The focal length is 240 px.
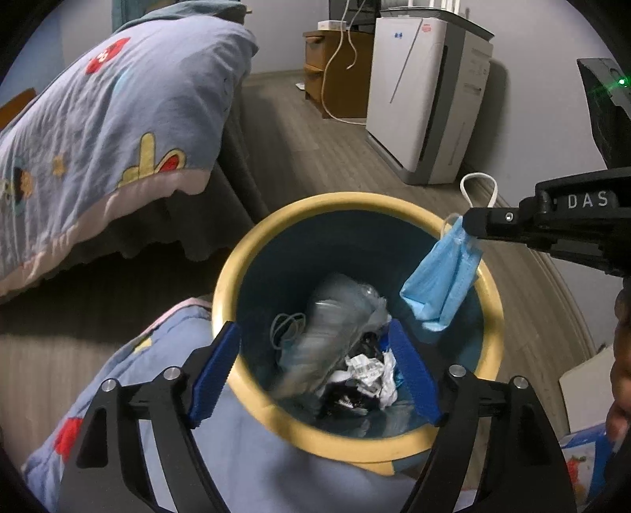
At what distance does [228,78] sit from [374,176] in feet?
2.196

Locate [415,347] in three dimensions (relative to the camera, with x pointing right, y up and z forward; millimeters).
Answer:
(40, -35, 87)

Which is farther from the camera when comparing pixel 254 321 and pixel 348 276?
pixel 348 276

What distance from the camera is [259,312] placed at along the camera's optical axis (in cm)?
25.1

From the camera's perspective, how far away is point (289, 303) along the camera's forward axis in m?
0.316

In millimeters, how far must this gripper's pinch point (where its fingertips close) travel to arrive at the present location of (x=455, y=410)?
88

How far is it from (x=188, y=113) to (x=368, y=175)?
0.702 m

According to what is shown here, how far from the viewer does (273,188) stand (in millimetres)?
719

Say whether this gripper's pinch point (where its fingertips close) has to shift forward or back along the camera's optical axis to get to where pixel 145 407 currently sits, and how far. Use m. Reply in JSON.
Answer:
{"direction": "back", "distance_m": 0.075}

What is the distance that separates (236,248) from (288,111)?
1.321 m

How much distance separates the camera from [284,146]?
0.898 meters

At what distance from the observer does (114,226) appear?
0.943 feet

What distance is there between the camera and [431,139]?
24.27 inches

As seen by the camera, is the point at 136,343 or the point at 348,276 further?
the point at 348,276

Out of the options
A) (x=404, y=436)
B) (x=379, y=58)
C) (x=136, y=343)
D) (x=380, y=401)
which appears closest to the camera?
(x=404, y=436)

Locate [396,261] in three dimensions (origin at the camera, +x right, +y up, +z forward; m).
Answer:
(0.107, -0.001, 0.308)

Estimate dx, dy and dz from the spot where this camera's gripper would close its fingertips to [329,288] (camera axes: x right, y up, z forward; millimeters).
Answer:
(20, -5, 213)

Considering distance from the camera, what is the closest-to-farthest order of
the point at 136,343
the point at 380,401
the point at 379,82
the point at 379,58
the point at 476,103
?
the point at 136,343 < the point at 380,401 < the point at 476,103 < the point at 379,58 < the point at 379,82

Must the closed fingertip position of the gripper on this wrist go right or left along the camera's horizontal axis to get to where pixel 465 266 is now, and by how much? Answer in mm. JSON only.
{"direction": "right", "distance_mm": 108}

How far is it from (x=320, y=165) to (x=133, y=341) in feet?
2.551

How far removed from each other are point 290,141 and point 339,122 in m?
0.348

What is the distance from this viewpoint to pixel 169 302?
1.528ft

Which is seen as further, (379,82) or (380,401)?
(379,82)

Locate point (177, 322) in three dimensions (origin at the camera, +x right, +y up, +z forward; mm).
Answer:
(-132, -58, 199)

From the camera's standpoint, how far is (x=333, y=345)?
32.5 centimetres

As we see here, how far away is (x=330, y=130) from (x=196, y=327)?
1066 mm

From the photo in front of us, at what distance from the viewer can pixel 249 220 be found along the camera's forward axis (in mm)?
400
